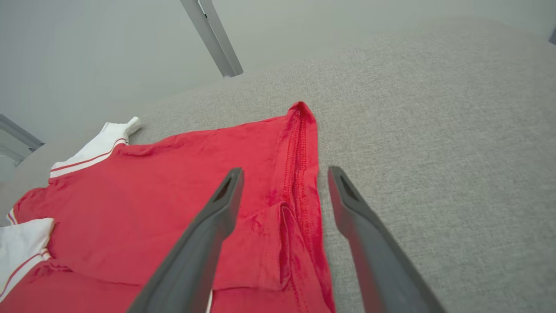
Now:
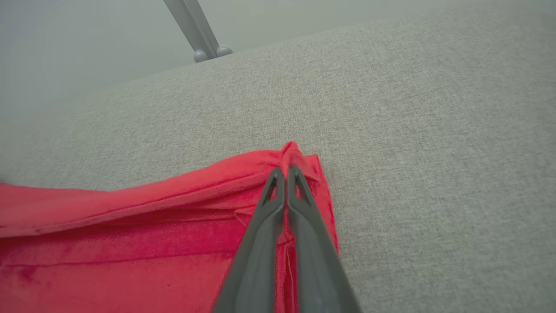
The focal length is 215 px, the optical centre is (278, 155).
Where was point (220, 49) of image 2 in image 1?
[243, 72]
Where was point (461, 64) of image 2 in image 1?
[418, 58]
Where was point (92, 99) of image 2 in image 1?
[149, 104]
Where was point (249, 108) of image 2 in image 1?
[268, 97]
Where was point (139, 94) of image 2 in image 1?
[186, 97]
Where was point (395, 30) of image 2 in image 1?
[375, 42]
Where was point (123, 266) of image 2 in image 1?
[185, 186]
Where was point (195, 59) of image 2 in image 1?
[222, 80]
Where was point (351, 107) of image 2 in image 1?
[338, 90]
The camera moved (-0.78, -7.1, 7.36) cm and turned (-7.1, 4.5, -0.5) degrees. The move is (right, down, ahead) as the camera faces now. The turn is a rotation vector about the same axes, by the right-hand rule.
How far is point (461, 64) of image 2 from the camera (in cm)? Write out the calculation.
Same point in image 1: (418, 58)
Lens distortion: too large to triangulate
Estimated depth: about 18.8 cm
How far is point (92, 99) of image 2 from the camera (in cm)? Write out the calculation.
Same point in image 1: (149, 104)
Lens distortion: too large to triangulate
Estimated depth: about 31.2 cm
